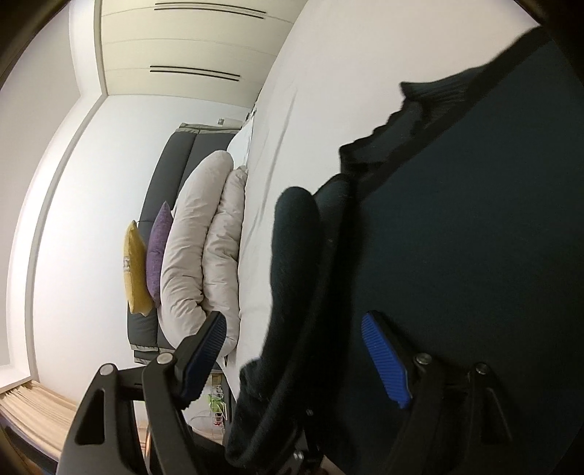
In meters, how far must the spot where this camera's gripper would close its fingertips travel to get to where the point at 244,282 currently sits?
0.614

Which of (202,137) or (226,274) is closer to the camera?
(226,274)

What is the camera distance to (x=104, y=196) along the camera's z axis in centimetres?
146.2

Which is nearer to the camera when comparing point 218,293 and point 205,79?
point 218,293

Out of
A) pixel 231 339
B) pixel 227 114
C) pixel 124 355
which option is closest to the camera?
pixel 231 339

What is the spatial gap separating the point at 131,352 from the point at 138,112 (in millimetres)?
2390

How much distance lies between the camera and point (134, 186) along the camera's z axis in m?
1.607

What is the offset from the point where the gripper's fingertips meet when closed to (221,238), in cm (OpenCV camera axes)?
(-27.3, -9.4, 69.2)

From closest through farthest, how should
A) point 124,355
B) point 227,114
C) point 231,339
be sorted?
point 231,339
point 124,355
point 227,114

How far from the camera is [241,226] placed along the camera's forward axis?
888 millimetres

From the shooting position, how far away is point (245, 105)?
2143 millimetres

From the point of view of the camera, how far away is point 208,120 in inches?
76.76

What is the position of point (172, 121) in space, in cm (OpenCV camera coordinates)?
(-124.8, -136.2, 180.5)

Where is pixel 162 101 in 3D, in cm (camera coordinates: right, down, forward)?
(-144.2, -167.6, 176.4)

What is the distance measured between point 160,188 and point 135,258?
919mm

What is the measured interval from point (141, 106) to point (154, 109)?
198 millimetres

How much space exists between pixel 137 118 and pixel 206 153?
1102 mm

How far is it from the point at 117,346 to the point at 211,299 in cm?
148.4

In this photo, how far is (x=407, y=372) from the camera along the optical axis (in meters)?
0.067

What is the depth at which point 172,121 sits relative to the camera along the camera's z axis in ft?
5.920

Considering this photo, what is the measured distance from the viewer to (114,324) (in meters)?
1.380

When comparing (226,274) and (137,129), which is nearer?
(226,274)

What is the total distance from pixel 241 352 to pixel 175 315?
25.0 centimetres

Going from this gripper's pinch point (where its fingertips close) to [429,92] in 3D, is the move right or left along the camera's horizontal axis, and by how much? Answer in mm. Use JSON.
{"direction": "right", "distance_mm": 89}

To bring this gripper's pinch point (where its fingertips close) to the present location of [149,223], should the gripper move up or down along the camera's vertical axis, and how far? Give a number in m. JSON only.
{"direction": "up", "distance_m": 0.255}

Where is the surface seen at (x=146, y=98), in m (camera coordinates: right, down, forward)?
(-1.647, -1.741, 1.681)

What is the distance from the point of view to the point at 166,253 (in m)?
0.734
